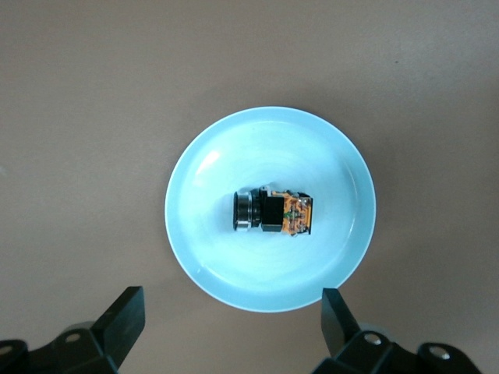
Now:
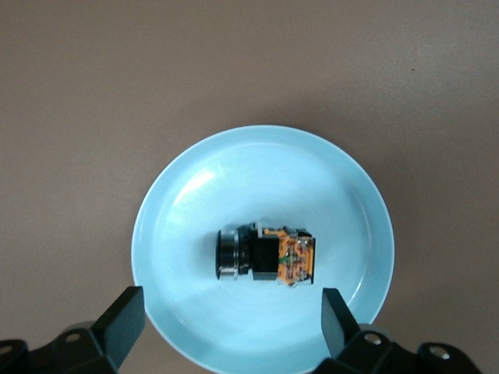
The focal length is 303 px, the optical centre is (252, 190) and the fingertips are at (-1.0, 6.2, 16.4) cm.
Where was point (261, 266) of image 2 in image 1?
[270, 220]
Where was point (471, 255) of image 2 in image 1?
[439, 216]
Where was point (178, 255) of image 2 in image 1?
[202, 212]
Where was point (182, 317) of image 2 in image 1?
[205, 262]
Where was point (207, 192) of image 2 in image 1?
[225, 161]
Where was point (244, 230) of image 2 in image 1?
[255, 192]
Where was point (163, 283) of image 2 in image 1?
[189, 235]
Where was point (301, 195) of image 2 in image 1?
[302, 165]
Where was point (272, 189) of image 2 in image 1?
[278, 159]
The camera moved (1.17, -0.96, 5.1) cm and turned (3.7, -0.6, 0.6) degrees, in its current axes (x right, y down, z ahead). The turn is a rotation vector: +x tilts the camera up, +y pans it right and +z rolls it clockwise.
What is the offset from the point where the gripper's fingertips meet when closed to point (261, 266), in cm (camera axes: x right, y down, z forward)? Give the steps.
Same point in image 1: (270, 220)
Lens distortion: small
Corrected for the turn = (270, 220) rotated by (-3.7, 0.6, -0.6) degrees = (274, 240)
Shift in y = 240 - 266 = -26 px
Pixels from centre = 240 - 190 = 50 px
Depth = (focal length * move down - pixels from centre * move ahead) / shift = (303 * (-0.96) - 50 * 5.1) / (-26) = (-290.88 - 255) / (-26) = -545.88 / (-26) = 21.0 cm
Right of the camera = (x - centre x) * depth / focal length = (261 - 252) * 21.0 / 303 = 0.6 cm
Down from the camera = (y - centre y) * depth / focal length = (266 - 190) * 21.0 / 303 = 5.3 cm
From the fingertips = (right, down, depth) - fingertips = (0.6, 5.3, 21.0) - (-1.0, 6.2, 16.4) = (1.6, -0.9, 4.6) cm
Between the fingers? no
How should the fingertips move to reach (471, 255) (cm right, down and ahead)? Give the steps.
Same point in image 1: (439, 216)
Lens distortion: small
Corrected for the turn = (439, 216) rotated by (-3.7, 0.6, -0.6) degrees = (445, 234)
Shift in x = 445 - 471 = -26 px
Pixels from centre = 445 - 252 = 193 px
Depth = (focal length * move right - pixels from centre * move ahead) / shift = (303 * 1.17 - 193 * 5.1) / (-26) = (354.51 - 984.3) / (-26) = -629.79 / (-26) = 24.2 cm
Right of the camera ≈ 17.7 cm
Down from the camera ≈ 5.3 cm
From the fingertips = (right, down, depth) - fingertips = (17.7, 5.3, 24.2) - (-1.0, 6.2, 16.4) = (18.7, -0.9, 7.8) cm
Between the fingers? no
